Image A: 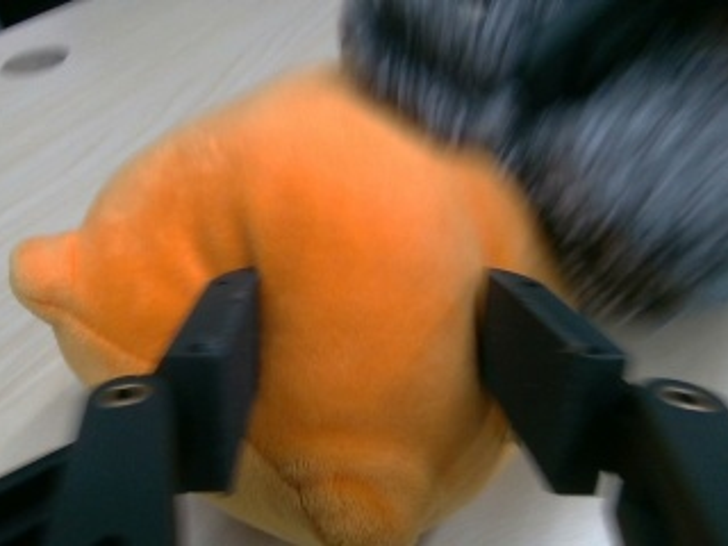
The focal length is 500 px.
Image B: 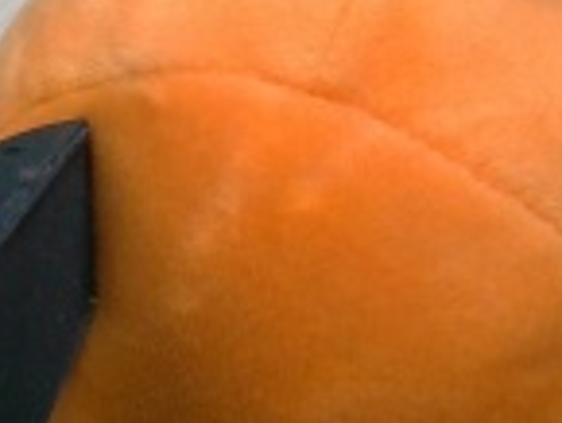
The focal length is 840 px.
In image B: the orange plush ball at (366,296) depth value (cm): 8.3
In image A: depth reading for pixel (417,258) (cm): 9.0
